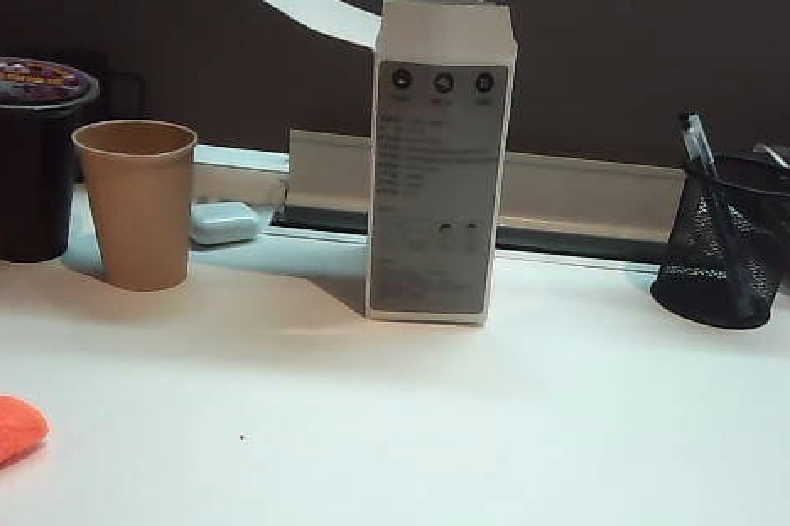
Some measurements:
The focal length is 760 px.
* **the white carton at 434,154 z-depth:** 44.2 centimetres
* **sensor-to-paper cup at 139,203 distance:** 46.6 centimetres
* **depth to the dark cup at 17,154:** 46.7 centimetres
* **real length of the paper cup at 139,203:** 11.1 centimetres
